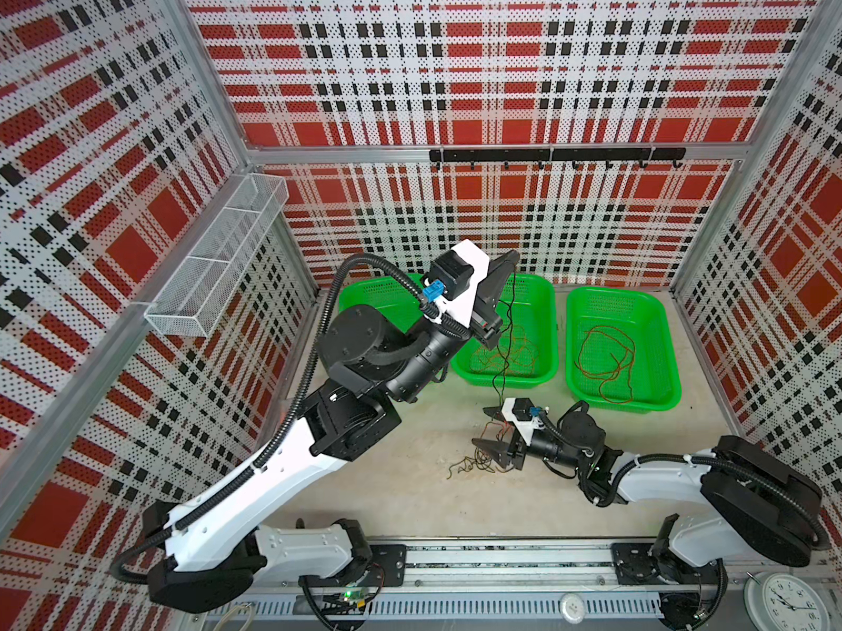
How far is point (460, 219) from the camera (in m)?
1.10
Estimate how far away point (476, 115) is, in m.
0.86
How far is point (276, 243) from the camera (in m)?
1.08
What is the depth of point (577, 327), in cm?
114.1
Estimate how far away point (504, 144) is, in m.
0.92
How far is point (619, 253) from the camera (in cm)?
119.3
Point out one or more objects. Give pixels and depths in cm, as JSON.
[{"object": "black hook rail", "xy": [473, 157], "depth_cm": 89.7}]
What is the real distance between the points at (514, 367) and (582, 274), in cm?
43.3
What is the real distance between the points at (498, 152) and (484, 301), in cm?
61.7
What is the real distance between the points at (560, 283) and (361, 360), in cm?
104.1
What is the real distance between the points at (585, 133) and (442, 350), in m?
0.74
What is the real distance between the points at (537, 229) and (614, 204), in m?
0.22
